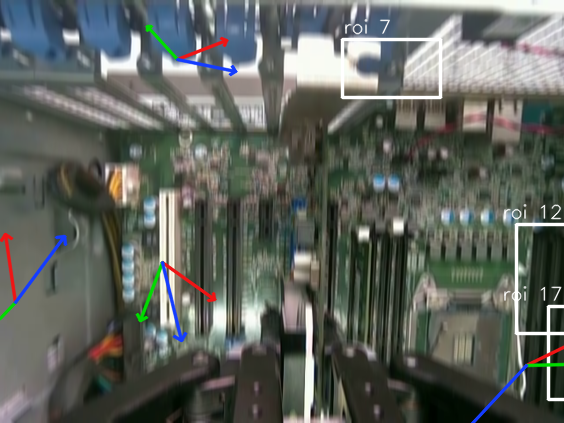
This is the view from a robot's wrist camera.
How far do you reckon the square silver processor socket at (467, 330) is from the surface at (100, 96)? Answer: They're about 255 millimeters apart.
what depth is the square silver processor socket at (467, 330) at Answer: Looks like 234 millimeters.
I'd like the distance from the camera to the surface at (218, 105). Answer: Close to 155 millimeters.
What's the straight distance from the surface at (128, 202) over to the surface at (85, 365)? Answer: I get 91 millimeters.
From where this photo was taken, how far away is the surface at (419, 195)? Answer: Close to 229 millimeters.
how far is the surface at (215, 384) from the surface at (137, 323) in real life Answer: They're about 151 millimeters apart.
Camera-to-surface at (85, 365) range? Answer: Around 180 millimeters.
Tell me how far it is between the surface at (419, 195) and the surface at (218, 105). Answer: 145 millimeters
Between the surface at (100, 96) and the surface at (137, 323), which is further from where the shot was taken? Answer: The surface at (137, 323), it's more distant.
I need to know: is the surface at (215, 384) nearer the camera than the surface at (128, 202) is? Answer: Yes
